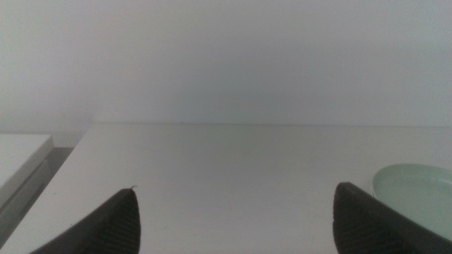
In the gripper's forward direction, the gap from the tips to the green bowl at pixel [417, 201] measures 26.0 centimeters.
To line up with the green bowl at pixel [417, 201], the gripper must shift right.
